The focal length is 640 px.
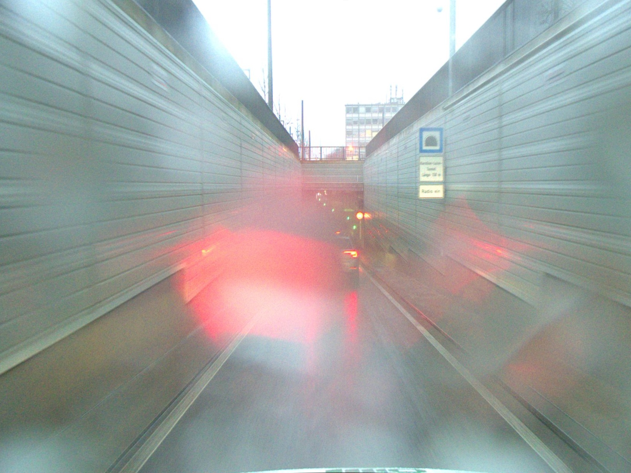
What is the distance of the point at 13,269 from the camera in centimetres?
403

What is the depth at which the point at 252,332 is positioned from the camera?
977 cm

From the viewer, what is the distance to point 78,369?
5082 millimetres

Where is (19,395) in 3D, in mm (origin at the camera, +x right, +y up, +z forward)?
(-1842, -943, 4055)

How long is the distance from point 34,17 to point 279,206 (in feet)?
73.4

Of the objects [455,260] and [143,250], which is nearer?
[143,250]

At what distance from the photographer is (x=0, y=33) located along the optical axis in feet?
12.8

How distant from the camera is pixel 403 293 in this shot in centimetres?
1499

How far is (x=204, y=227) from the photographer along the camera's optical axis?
1031 centimetres

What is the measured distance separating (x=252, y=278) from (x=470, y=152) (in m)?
6.96

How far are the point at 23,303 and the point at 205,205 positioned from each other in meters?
6.24

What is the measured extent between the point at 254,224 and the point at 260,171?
2.22 meters

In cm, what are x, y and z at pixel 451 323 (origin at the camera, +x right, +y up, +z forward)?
(318, -195, 1478)

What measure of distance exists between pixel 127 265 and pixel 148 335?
45.2 inches

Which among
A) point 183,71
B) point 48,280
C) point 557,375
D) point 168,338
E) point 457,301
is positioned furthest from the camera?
point 457,301

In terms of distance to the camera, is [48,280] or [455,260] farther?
[455,260]

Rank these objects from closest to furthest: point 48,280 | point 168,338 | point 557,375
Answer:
point 48,280, point 557,375, point 168,338

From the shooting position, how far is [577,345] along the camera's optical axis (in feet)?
24.3

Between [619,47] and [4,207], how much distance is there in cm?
554

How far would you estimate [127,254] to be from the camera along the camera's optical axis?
6285mm

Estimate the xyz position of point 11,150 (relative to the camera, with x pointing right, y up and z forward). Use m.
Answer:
(-1.88, 0.51, 4.03)

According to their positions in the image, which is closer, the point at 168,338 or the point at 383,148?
the point at 168,338

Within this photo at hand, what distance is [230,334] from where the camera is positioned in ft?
30.6
